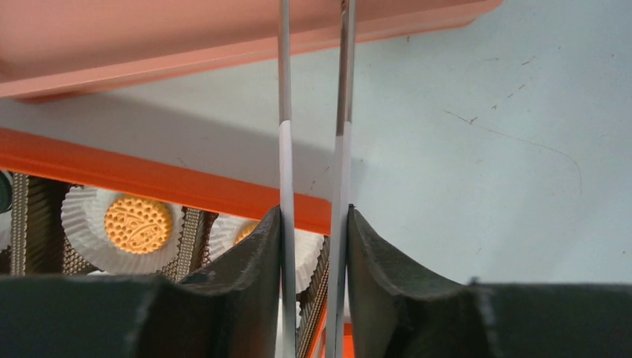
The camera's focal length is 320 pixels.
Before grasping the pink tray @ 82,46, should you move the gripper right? No
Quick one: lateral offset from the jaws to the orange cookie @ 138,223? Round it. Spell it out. Thirteen centimetres to the left
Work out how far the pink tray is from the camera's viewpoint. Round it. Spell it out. Twenty-one centimetres
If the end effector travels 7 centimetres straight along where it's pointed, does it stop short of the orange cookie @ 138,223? No
